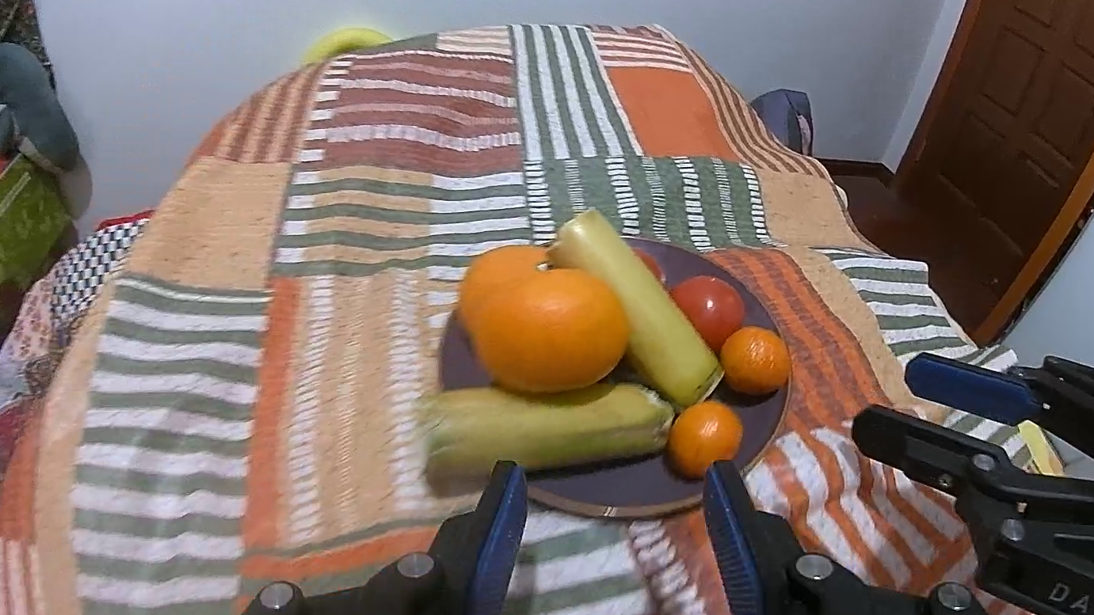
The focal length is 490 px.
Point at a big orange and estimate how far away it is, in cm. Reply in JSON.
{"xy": [552, 330], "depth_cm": 18.1}
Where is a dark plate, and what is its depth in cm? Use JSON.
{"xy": [640, 487], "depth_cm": 21.4}
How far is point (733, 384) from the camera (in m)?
0.25
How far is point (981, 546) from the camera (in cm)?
8.7
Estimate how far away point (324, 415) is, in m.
0.23
